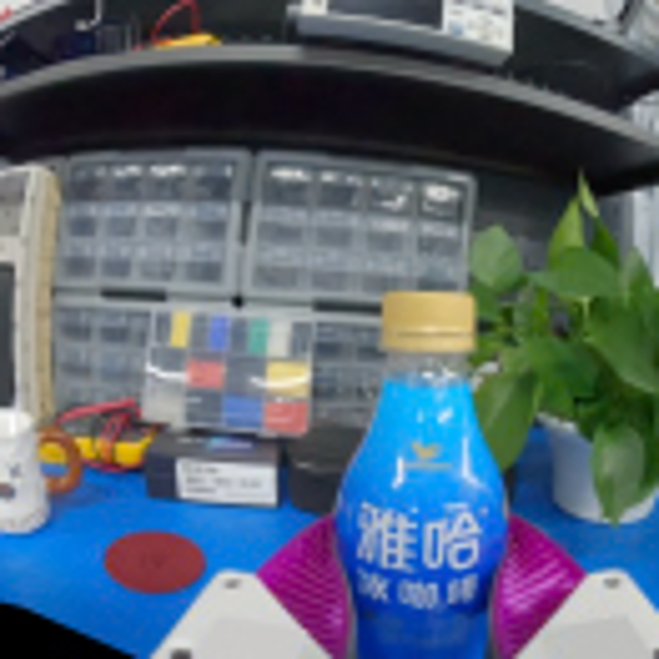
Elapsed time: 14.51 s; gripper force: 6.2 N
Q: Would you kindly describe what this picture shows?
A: A gripper holds a bottle over a work surface, with a potted plant, a mug and clear-fronted storage cases behind it.
Q: How far away from the viewer does the red disc near <163, 560> sit?
A: Looks like 30.3 centimeters.
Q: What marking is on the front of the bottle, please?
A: White Chinese characters
Q: Estimate the camera's range to the blue tabletop near <103, 530>.
A: 32.6 centimeters.
Q: The blue tabletop near <103, 530> from the blue plastic bottle near <425, 530>, distance?
A: I get 35.2 centimeters.
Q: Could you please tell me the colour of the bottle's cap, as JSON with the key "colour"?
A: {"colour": "gold"}
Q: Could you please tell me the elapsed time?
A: 14.51 s
